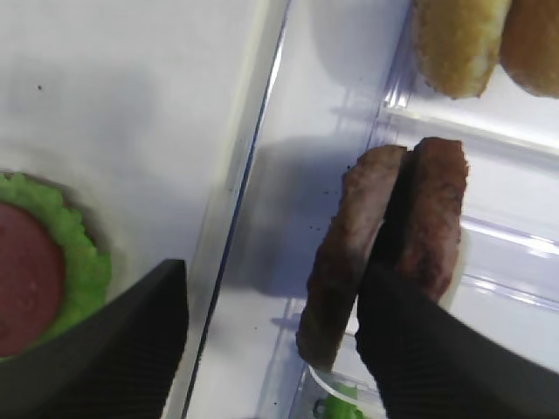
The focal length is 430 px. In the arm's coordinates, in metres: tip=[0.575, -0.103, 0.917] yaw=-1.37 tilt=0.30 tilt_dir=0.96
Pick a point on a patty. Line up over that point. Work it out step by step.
Patty: at (31, 259)
Spot straight below the gripper: (320, 212)
Error right in the picture ≈ -0.141 m
Error up in the picture ≈ -0.024 m
Picture right, in the arm's axes = (cos(yaw), sin(yaw)) = (cos(-1.37), sin(-1.37)) = (0.199, -0.980)
Picture up, in the arm's axes = (-sin(yaw), cos(yaw)) = (0.980, 0.199)
Move = error right × picture right + error up × picture up = -0.141 × (0.199, -0.980) + (-0.024) × (0.980, 0.199) = (-0.052, 0.133) m
Target = tip + move = (0.575, -0.103) + (-0.052, 0.133) = (0.523, 0.030) m
Length of the move = √((-0.052)² + 0.133²) = 0.143 m
Lined up before moving (within 0.02 m)? 0.143 ≥ 0.02, so no
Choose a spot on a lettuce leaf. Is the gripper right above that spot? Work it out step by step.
Lettuce leaf: at (88, 265)
Spot straight below the gripper: (320, 212)
Error right in the picture ≈ -0.116 m
Error up in the picture ≈ -0.028 m
Picture right, in the arm's axes = (cos(yaw), sin(yaw)) = (cos(-1.37), sin(-1.37)) = (0.199, -0.980)
Picture up, in the arm's axes = (-sin(yaw), cos(yaw)) = (0.980, 0.199)
Move = error right × picture right + error up × picture up = -0.116 × (0.199, -0.980) + (-0.028) × (0.980, 0.199) = (-0.051, 0.108) m
Target = tip + move = (0.575, -0.103) + (-0.051, 0.108) = (0.524, 0.005) m
Length of the move = √((-0.051)² + 0.108²) = 0.119 m
Lined up (within 0.02 m)? 0.119 ≥ 0.02, so no
